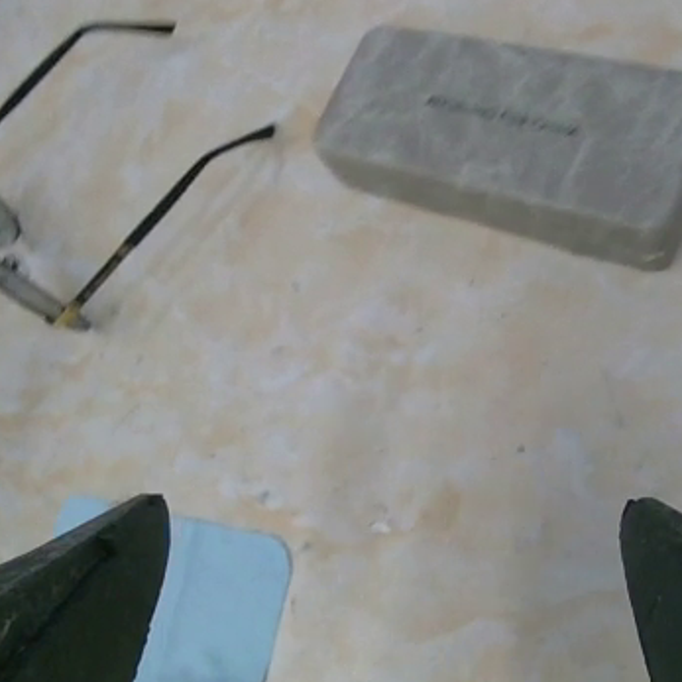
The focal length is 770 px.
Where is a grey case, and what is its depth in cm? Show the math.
Pixel: (574, 152)
Edges: (499, 229), (537, 50)
Size in pixels = √((537 - 499)² + (229 - 50)²) = 183 px
Physical size ≈ 7.0 cm
Depth = focal length × physical size / size in pixels = 770 × 7.0 / 183 = 29.5 cm
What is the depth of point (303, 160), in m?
0.37
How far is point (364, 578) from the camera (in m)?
0.30
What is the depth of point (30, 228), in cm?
43.2
